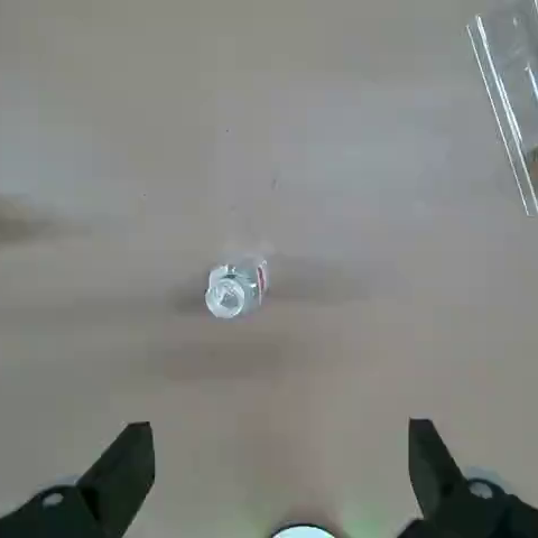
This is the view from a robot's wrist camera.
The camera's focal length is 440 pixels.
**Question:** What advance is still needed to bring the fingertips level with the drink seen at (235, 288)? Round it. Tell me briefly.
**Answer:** Something like 12 inches.

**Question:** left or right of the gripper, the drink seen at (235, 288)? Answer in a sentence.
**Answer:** Pretty sure it's left.

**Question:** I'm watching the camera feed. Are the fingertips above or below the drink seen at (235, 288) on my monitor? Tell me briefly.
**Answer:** The fingertips appear below the drink seen at (235, 288) in the frame.

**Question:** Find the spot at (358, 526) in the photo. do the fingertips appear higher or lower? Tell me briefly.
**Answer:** The fingertips are higher in the photo.

